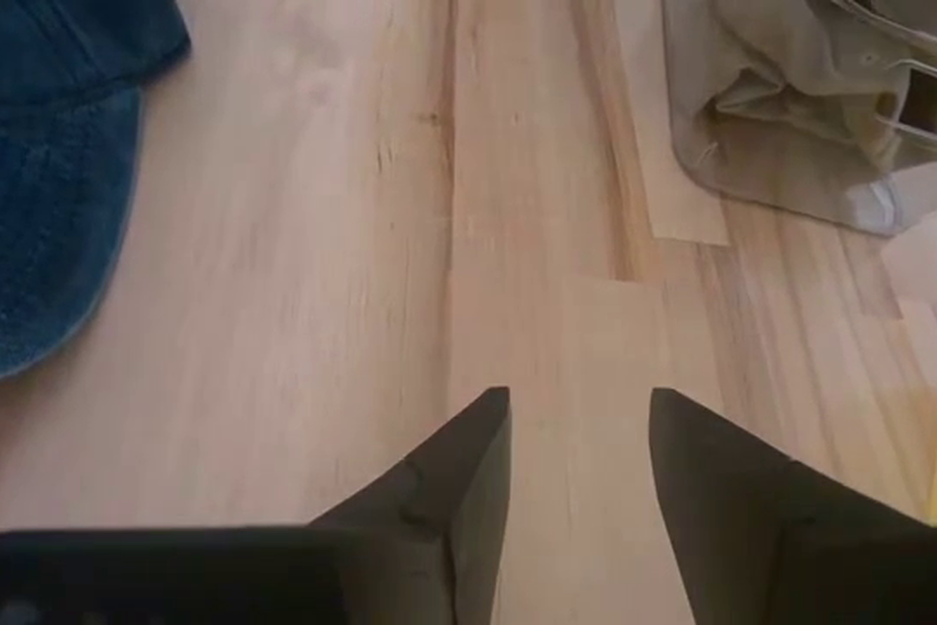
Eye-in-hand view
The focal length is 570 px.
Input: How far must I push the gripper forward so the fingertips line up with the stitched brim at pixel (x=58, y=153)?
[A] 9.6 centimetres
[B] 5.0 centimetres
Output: A
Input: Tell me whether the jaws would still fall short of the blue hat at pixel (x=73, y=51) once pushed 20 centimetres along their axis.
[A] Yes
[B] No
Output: B
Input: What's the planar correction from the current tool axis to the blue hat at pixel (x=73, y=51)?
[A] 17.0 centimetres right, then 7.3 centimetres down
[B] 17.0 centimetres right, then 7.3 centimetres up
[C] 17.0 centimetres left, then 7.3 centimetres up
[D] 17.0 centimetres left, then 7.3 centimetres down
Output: C
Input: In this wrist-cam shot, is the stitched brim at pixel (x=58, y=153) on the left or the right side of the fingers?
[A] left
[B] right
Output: A
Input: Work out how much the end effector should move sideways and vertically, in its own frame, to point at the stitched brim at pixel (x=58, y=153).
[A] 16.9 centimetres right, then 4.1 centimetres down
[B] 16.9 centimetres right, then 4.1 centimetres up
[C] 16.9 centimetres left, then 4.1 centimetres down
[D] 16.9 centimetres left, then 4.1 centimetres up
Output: D
